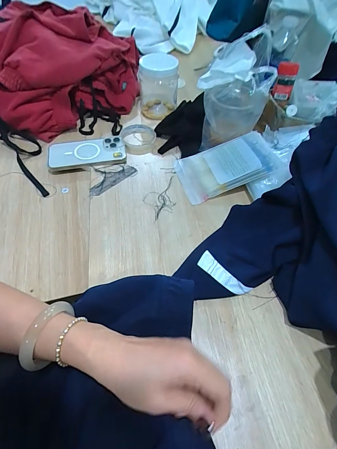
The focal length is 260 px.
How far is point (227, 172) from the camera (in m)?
0.478
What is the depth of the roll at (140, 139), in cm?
62.5
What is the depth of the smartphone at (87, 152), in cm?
56.0
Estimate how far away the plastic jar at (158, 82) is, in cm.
65.3
